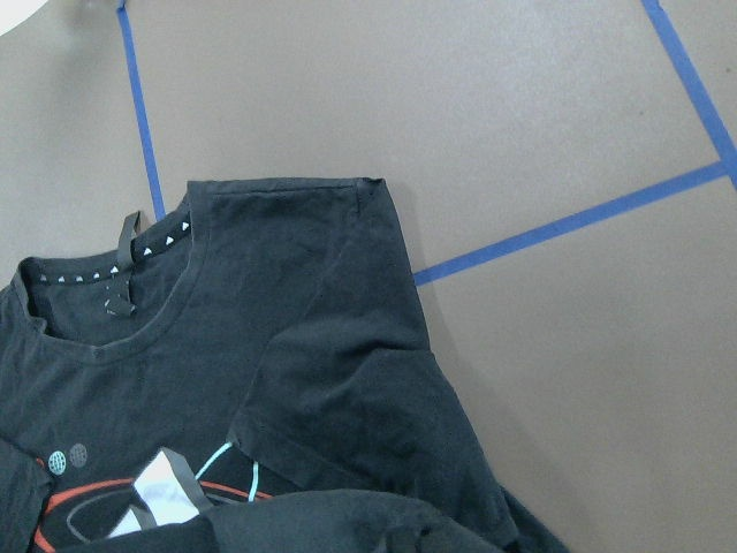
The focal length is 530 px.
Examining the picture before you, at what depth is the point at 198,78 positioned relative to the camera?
0.46 meters

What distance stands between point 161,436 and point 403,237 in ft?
0.78

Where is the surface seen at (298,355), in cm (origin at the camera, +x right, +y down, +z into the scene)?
(-5.1, 5.7, 37.9)

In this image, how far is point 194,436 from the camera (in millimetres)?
399

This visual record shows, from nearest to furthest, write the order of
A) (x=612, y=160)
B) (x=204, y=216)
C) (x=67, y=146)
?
(x=612, y=160), (x=204, y=216), (x=67, y=146)

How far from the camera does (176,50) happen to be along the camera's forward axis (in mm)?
475

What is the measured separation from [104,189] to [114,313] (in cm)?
11.7

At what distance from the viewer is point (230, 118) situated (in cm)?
44.4

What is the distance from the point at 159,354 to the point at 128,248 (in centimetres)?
9.4

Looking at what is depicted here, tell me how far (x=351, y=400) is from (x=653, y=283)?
204 mm

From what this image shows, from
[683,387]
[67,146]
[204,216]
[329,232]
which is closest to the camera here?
[683,387]

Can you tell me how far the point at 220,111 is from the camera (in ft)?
1.47

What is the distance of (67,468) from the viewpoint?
1.410ft

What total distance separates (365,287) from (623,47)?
0.23m

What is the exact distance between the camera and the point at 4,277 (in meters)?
0.49

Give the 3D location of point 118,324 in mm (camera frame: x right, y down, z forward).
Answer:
(-209, 41, 441)

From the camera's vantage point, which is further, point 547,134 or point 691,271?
point 547,134

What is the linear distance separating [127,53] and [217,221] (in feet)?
0.68

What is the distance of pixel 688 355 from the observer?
30.8 cm

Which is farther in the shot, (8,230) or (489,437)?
(8,230)

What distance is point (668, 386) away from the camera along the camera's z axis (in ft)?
1.01

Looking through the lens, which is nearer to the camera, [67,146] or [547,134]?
[547,134]

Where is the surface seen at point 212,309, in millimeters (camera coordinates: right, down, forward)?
(-122, 27, 412)
